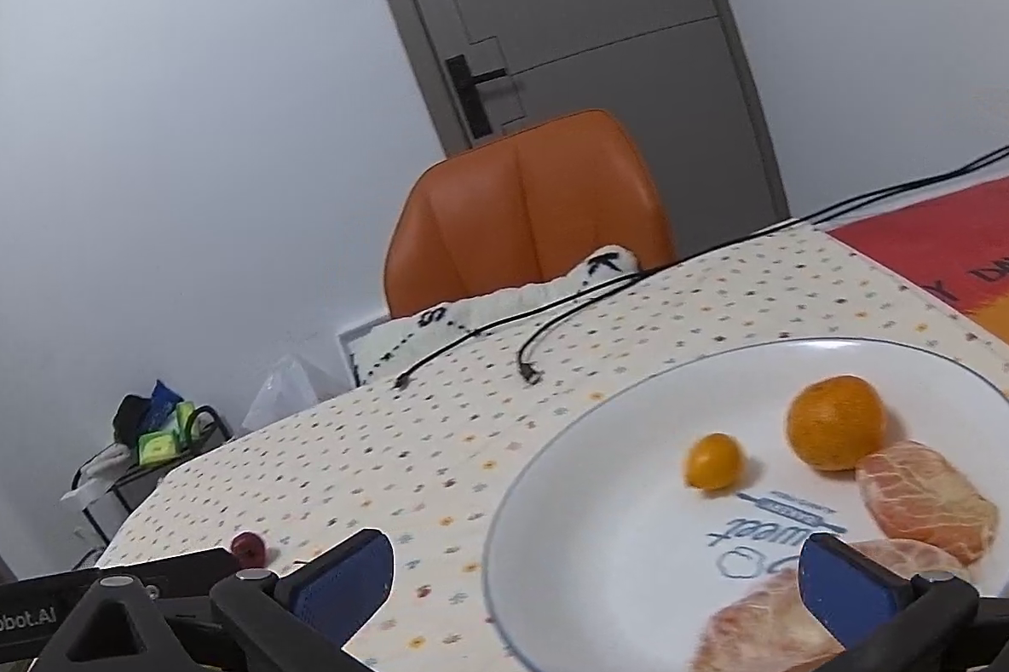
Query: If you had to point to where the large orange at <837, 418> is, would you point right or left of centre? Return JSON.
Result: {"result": "right"}
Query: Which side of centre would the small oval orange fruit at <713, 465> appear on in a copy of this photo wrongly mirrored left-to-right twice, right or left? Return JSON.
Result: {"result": "right"}
